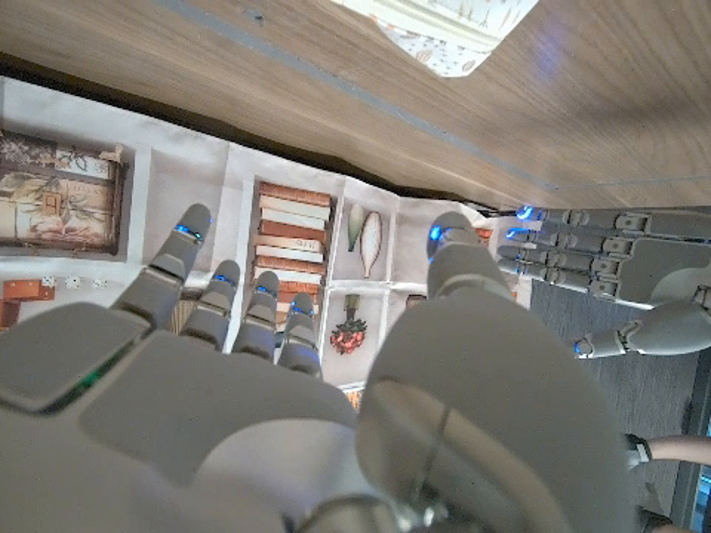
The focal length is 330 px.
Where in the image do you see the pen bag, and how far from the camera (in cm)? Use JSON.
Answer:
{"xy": [439, 22], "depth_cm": 19.3}

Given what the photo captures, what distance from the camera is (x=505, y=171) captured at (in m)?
0.581

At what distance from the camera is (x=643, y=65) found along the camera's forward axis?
0.285m

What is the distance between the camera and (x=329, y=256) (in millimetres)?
596

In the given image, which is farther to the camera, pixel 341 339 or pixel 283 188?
pixel 341 339

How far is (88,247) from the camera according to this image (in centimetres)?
37.8

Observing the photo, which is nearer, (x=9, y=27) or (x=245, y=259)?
(x=9, y=27)

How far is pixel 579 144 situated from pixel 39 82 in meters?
0.644

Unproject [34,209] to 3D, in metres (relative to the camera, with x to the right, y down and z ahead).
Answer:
(-0.373, -0.062, 0.337)

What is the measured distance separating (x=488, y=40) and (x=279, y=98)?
24.2 centimetres

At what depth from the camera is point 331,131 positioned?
466mm

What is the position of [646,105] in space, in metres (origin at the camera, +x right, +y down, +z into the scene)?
(0.263, -0.136, 0.344)

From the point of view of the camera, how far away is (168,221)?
429mm

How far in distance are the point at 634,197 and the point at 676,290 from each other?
0.418 meters

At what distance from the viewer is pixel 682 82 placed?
30.5 centimetres

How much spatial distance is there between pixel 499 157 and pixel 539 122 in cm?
12.4

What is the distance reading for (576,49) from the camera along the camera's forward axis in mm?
269

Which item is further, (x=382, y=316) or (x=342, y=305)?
(x=382, y=316)
